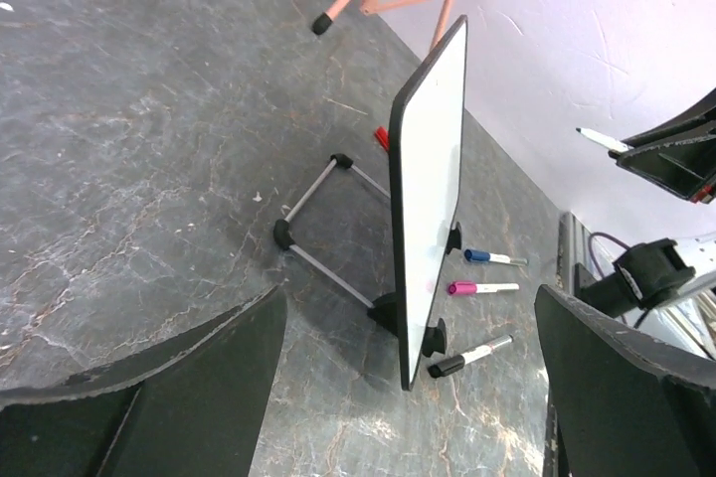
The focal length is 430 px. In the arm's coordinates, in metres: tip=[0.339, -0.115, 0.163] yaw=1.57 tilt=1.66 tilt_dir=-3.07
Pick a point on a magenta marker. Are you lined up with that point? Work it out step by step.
Magenta marker: pixel (460, 287)
Where the gripper would land, going straight down: (241, 437)
Gap right in the picture: about 0.181 m
Gap up in the picture: about 0.197 m
Picture right, in the arm's axes = (cos(yaw), sin(yaw)) = (cos(1.57), sin(1.57)) = (0.001, 1.000)
Picture up, in the arm's axes = (-sin(yaw), cos(yaw)) = (-1.000, 0.001)
Move = gap right * picture right + gap up * picture up = 0.181 * (0.001, 1.000) + 0.197 * (-1.000, 0.001) = (-0.197, 0.181) m
Target = tip + move = (0.339, -0.115) + (-0.197, 0.181) = (0.142, 0.066) m
Length of the move = sqrt((-0.197)^2 + 0.181^2) = 0.268 m
Lined up (within 0.02 m)? 0.268 >= 0.02, so no
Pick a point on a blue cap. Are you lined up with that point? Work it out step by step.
Blue cap: pixel (475, 255)
Where the gripper would land, going straight down: (241, 437)
Gap right in the picture: about 0.213 m
Gap up in the picture: about 0.264 m
Picture right, in the arm's axes = (cos(yaw), sin(yaw)) = (cos(1.57), sin(1.57)) = (0.001, 1.000)
Picture up, in the arm's axes = (-sin(yaw), cos(yaw)) = (-1.000, 0.001)
Move = gap right * picture right + gap up * picture up = 0.213 * (0.001, 1.000) + 0.264 * (-1.000, 0.001) = (-0.264, 0.213) m
Target = tip + move = (0.339, -0.115) + (-0.264, 0.213) = (0.075, 0.098) m
Length of the move = sqrt((-0.264)^2 + 0.213^2) = 0.339 m
Lined up (within 0.02 m)? 0.339 >= 0.02, so no
